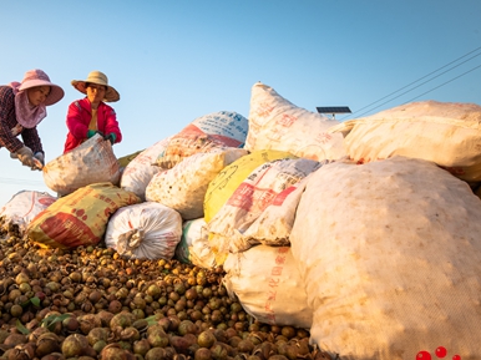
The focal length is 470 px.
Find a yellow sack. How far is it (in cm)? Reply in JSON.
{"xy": [79, 216], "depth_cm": 300.2}
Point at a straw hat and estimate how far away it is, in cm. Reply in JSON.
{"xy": [97, 81], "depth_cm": 378.3}
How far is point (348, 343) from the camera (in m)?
1.53
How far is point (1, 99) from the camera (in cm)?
366.0
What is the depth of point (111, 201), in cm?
314.0
